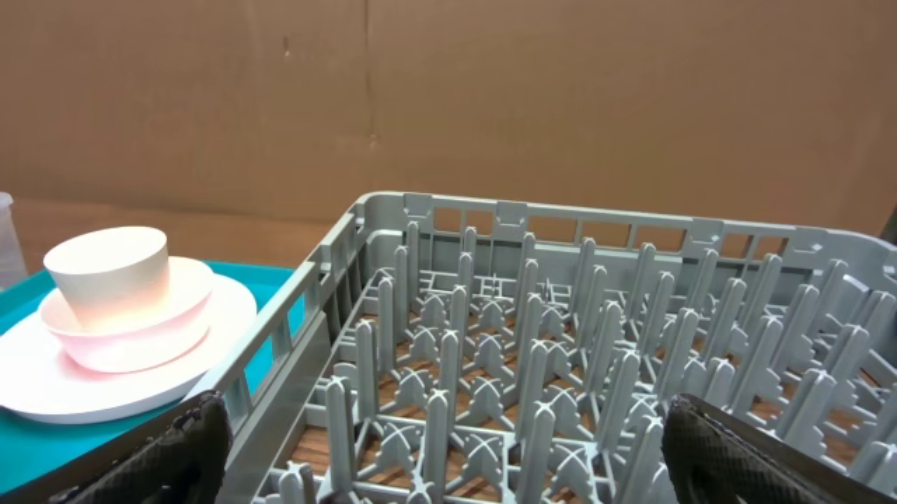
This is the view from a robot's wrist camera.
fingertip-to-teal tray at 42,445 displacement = Left: 260 millimeters / down: 165 millimeters / forward: 138 millimeters
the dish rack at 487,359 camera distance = 364 millimeters
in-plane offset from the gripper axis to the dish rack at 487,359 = Right: 33 millimeters / down: 159 millimeters
